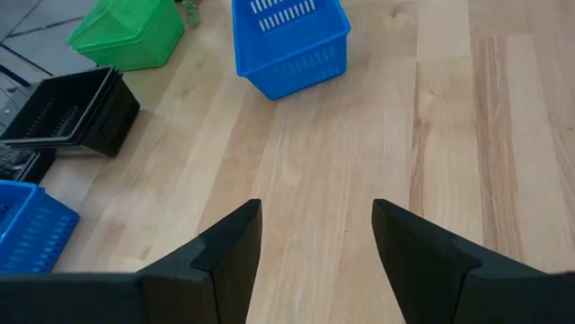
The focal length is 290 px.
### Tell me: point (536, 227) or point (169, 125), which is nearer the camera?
point (536, 227)

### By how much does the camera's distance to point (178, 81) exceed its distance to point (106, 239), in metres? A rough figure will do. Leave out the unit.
0.10

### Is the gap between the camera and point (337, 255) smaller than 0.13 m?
Nope

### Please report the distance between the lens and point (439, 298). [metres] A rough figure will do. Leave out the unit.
0.07

